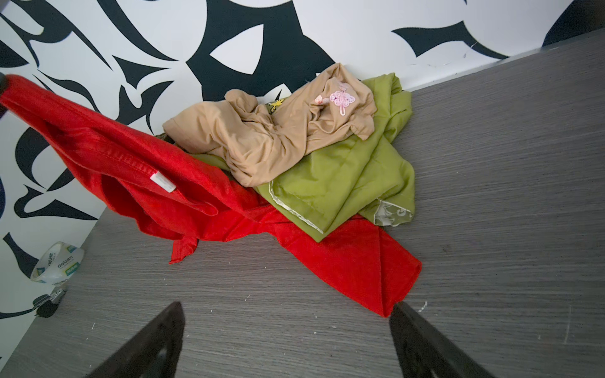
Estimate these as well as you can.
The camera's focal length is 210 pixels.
For alignment with the green cloth at (343,176), the direction of travel is right.
In the pointing direction, the distance still to close between the jaws and the green cloth at (343,176) is 173 millimetres.
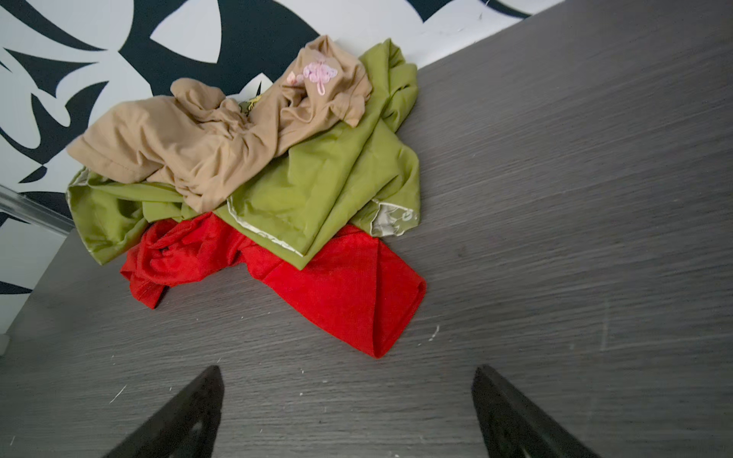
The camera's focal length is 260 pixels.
For alignment with the olive-green cloth at (329,177), the direction of travel is left.
In the pointing direction, the distance still to close between the jaws and the olive-green cloth at (329,177) is 160 millimetres.
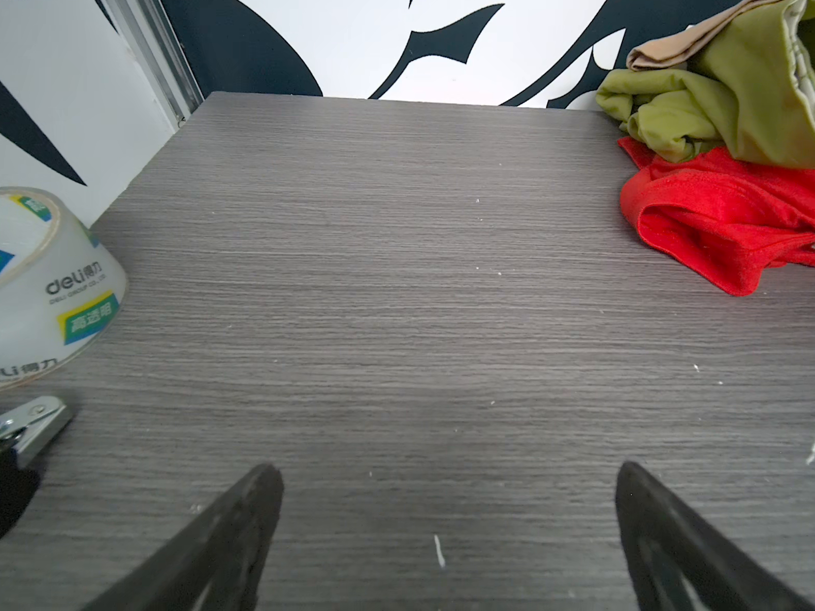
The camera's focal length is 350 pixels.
For alignment with the red cloth at (739,228), the direction of travel is right.
In the pointing direction, the distance still to close between the jaws and the red cloth at (739,228) is 150 millimetres.
